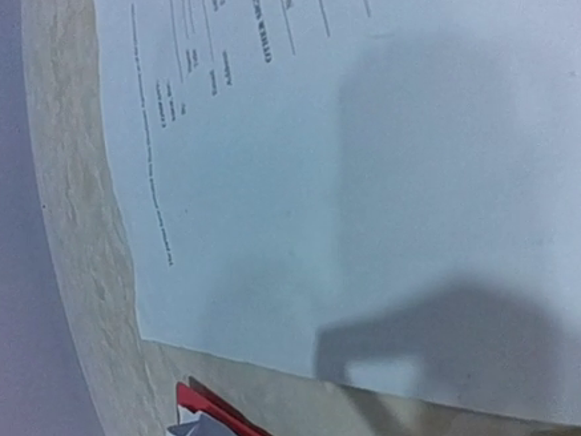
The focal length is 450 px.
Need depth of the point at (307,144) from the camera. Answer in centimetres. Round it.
12 centimetres.
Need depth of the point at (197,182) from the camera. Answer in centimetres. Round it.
17 centimetres.
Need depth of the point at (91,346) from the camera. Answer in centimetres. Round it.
34 centimetres.
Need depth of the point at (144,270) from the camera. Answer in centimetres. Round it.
22 centimetres.
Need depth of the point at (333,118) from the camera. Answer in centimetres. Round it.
11 centimetres.
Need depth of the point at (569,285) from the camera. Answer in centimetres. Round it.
8 centimetres.
